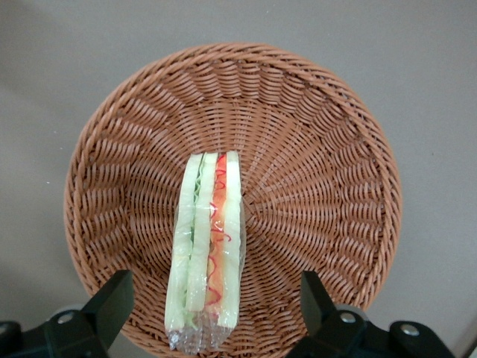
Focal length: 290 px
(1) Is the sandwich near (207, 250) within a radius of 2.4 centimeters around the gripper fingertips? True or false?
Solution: False
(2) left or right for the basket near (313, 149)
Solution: Right
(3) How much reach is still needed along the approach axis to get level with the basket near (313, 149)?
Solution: 133 millimeters
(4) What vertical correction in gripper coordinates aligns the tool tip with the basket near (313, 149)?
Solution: Up: 64 millimeters
